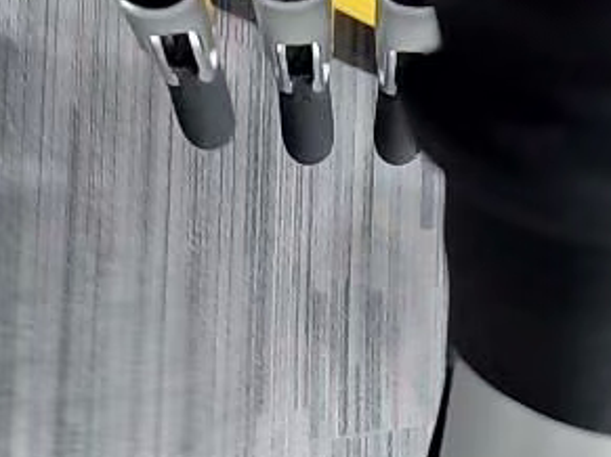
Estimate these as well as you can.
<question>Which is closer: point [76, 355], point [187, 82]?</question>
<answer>Point [187, 82].</answer>
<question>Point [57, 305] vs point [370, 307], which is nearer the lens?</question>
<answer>Point [57, 305].</answer>
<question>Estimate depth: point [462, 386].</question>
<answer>3.1 inches.</answer>
